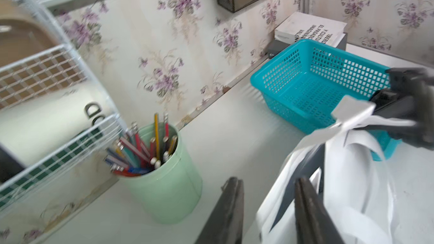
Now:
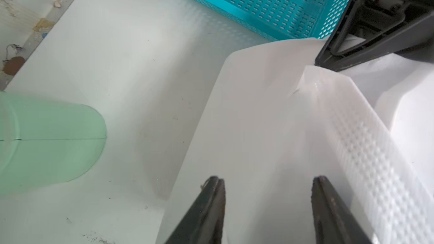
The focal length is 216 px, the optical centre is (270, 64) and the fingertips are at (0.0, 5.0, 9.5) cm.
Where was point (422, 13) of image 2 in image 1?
[404, 96]
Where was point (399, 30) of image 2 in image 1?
[395, 105]
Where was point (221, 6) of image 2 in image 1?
[296, 111]
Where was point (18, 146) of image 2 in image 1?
[178, 162]
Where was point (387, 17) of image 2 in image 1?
[388, 101]
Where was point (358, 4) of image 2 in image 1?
[374, 99]
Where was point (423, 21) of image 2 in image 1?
[407, 101]
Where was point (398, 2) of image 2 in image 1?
[394, 94]
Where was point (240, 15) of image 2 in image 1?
[306, 116]
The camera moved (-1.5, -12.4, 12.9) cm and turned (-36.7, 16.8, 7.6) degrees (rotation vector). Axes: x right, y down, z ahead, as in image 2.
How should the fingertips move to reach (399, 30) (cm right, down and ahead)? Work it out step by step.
Same point in image 1: (395, 105)
Lens distortion: small, but non-square pixels can throw off triangulation
Depth by eye ~ 14.6 cm
Right of the camera = (x - centre x) * depth / focal length = (399 - 270) * 14.6 / 216 = 8.7 cm
Down from the camera = (y - centre y) * depth / focal length = (30 - 64) * 14.6 / 216 = -2.3 cm
Offset = (right, down, depth) - fingertips = (8.7, -2.3, 14.6) - (0.0, 5.0, 9.5) = (8.7, -7.3, 5.1) cm
Between the fingers? no
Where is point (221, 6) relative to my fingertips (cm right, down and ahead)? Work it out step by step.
Same point in image 1: (296, 111)
Lens distortion: small, but non-square pixels can throw off triangulation
Depth by eye ~ 29.6 cm
Right of the camera ~ -6.6 cm
Down from the camera ~ -7.5 cm
Offset = (right, down, depth) - fingertips = (-6.6, -7.5, 29.6) - (0.0, 5.0, 9.5) = (-6.6, -12.5, 20.1) cm
Between the fingers? no
